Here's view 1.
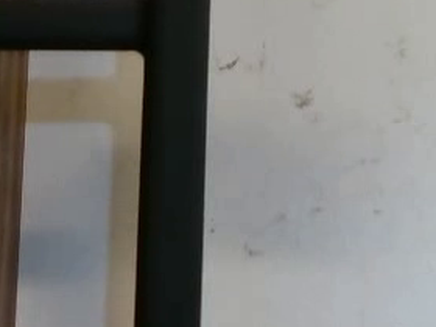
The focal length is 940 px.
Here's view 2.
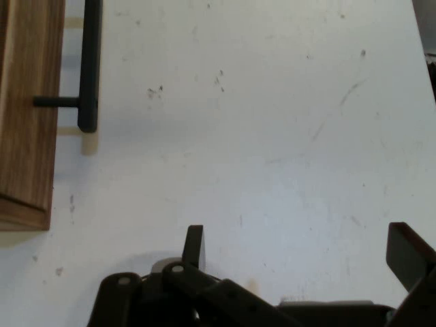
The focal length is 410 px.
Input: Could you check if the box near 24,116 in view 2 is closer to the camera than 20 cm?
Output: Nope.
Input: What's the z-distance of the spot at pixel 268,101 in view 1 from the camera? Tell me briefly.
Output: About 28.8 cm from the camera.
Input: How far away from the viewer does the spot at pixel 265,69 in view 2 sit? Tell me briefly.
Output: About 46.6 cm.
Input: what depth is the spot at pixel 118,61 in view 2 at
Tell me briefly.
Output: Looks like 46.7 cm.
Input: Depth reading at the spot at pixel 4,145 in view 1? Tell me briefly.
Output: It's 25.7 cm away.
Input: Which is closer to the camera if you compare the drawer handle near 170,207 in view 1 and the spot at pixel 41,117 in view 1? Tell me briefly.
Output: The drawer handle near 170,207 in view 1 is closer to the camera.
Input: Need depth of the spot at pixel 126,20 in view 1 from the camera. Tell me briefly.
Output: Roughly 22.2 cm from the viewpoint.
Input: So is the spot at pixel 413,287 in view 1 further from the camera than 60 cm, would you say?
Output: Nope.
